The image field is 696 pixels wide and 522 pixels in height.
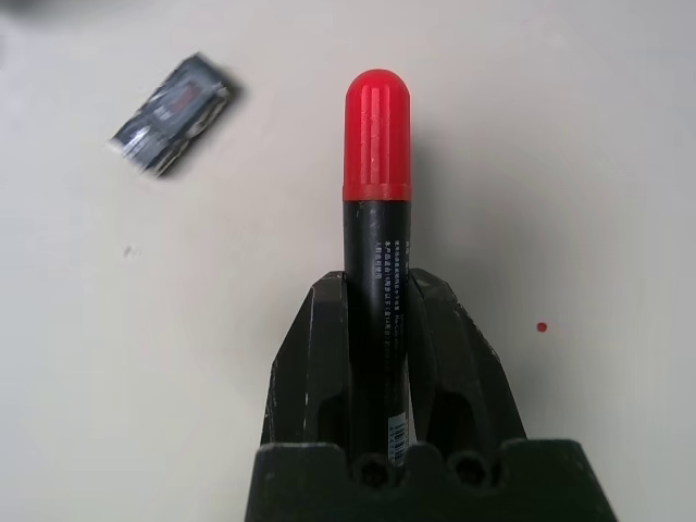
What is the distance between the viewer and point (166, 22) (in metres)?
0.152

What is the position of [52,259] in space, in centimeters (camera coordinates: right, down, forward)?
(-10.3, -0.1, 15.1)

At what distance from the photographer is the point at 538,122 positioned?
0.161m

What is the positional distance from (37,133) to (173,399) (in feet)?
0.353

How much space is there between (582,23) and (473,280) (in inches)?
4.19

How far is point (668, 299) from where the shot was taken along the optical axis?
0.550ft

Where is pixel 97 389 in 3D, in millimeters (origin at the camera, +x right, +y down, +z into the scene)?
(-89, 47, 154)

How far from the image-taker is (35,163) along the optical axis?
15.1 cm

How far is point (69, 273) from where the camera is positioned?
152mm

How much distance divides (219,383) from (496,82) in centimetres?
15.3

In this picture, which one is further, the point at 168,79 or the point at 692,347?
the point at 692,347

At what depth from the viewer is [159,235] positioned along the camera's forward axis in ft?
0.507

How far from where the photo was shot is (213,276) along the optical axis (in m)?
0.157

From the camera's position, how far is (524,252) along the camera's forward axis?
0.163 m

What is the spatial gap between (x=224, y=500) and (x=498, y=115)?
17.8 centimetres
